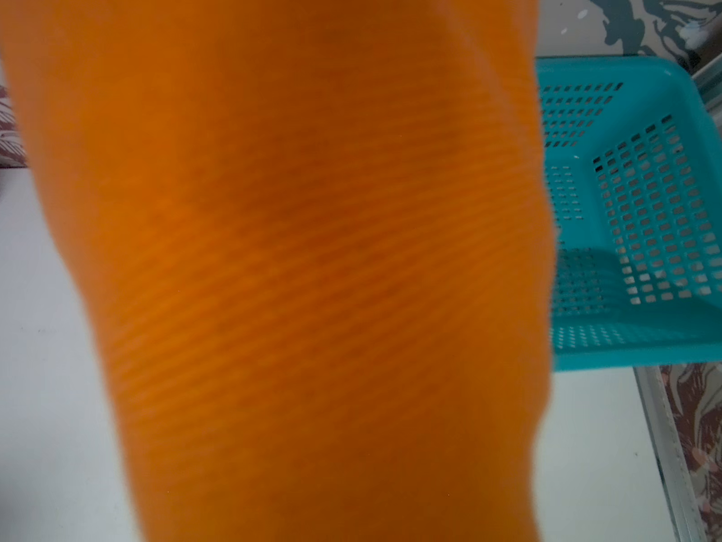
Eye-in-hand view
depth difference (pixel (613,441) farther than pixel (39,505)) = 6.4 centimetres.
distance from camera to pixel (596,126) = 36.5 centimetres.
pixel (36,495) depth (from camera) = 27.3 centimetres.
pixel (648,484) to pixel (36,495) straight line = 60.4 centimetres.
